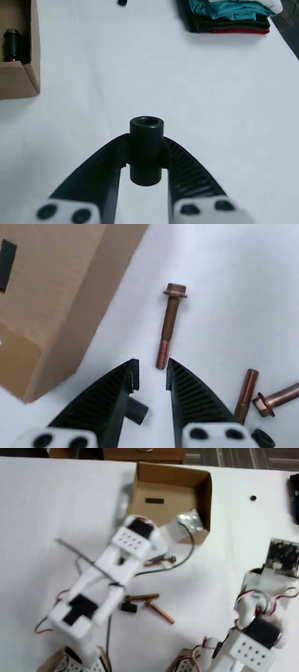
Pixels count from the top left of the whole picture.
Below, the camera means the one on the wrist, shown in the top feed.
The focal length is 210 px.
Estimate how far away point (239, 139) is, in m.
0.31
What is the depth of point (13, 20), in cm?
30.4
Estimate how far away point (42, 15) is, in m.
0.32
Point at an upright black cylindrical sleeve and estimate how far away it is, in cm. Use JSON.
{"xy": [146, 140], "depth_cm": 12.1}
